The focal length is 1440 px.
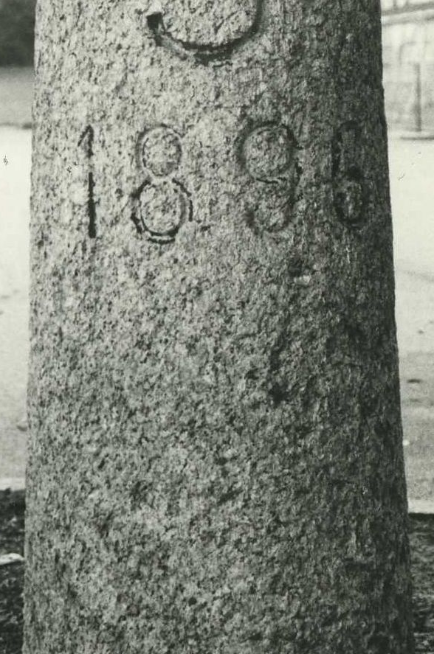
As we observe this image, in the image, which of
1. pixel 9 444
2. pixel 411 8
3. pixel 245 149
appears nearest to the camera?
pixel 245 149

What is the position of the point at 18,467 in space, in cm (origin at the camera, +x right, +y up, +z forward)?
(-74, -52, 535)

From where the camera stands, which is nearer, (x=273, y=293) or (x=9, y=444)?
(x=273, y=293)

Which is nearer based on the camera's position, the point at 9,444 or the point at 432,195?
the point at 9,444

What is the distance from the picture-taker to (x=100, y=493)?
7.30 ft

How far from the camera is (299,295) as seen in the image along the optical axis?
7.12 feet

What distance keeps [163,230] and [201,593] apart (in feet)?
1.81

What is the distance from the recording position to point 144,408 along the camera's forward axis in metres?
2.17

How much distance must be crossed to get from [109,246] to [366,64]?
1.64 ft

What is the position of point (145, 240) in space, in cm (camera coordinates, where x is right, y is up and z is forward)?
(-11, 13, 215)

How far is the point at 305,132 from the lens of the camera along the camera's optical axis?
2166 mm

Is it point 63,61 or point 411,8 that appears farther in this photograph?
point 411,8

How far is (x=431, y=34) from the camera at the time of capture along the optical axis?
25.5ft

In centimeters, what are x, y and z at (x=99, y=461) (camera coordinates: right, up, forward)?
(-18, -21, 222)

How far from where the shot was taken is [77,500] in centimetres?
226

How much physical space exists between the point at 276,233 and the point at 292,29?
306 mm

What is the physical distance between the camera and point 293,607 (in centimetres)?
222

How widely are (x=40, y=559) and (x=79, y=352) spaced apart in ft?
1.22

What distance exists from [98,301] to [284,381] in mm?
308

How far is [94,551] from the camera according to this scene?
7.36ft

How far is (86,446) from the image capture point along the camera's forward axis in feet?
7.33

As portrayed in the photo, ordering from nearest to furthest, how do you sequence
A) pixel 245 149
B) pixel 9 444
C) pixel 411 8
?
1. pixel 245 149
2. pixel 9 444
3. pixel 411 8

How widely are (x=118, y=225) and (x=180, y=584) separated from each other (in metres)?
0.55
